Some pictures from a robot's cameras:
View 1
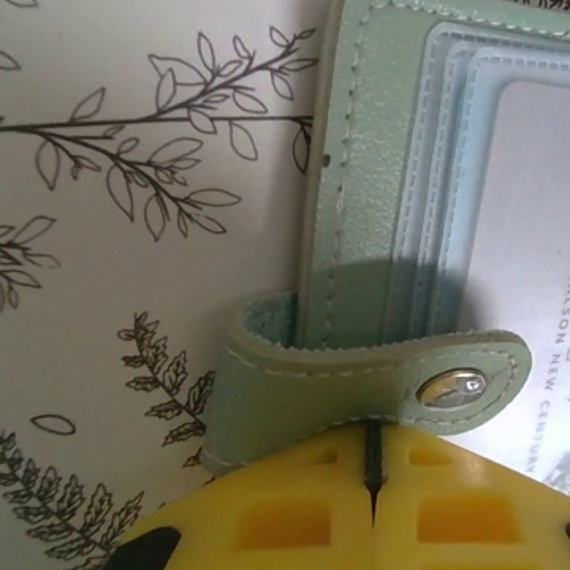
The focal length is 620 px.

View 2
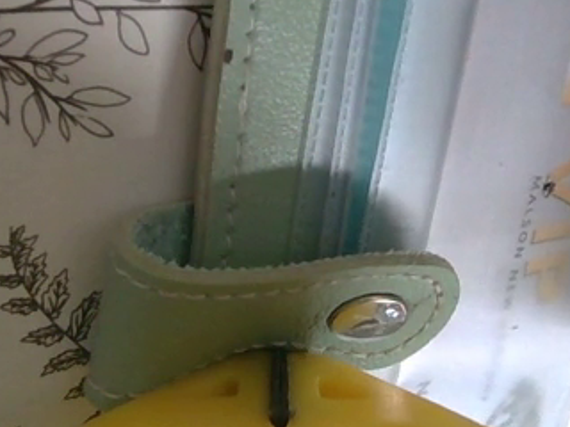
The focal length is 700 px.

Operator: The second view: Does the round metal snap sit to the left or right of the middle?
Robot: right
